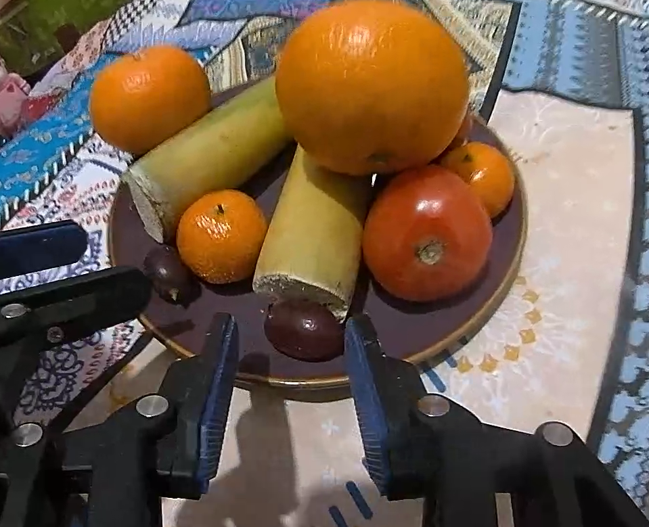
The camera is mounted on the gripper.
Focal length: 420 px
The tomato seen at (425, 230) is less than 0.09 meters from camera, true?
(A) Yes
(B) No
B
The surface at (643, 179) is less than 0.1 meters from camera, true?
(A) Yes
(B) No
B
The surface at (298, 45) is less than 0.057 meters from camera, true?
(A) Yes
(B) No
B
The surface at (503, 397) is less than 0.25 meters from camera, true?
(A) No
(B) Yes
B
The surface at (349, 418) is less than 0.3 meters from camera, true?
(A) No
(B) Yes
B
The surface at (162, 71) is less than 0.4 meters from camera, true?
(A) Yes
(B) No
A
